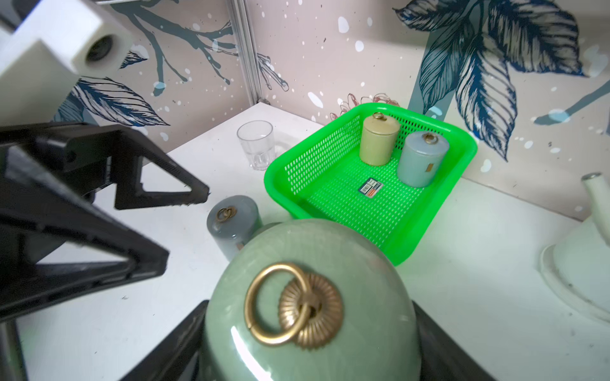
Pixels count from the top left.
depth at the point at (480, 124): 45.9cm
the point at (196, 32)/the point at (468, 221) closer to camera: the point at (468, 221)
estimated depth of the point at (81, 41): 10.4cm
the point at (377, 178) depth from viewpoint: 48.9cm
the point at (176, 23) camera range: 55.9cm
